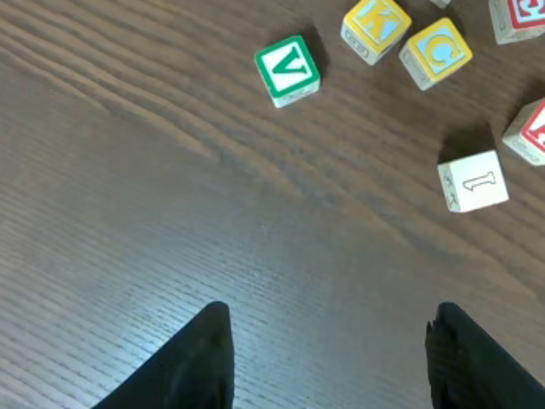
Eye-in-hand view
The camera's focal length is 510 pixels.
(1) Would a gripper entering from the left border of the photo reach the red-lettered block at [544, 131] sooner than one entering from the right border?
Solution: no
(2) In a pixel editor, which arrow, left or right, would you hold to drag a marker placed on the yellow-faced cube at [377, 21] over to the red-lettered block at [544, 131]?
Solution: right
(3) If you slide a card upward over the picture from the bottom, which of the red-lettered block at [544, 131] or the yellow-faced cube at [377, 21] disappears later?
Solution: the yellow-faced cube
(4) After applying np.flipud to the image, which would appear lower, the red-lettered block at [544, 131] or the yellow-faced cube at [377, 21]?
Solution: the yellow-faced cube
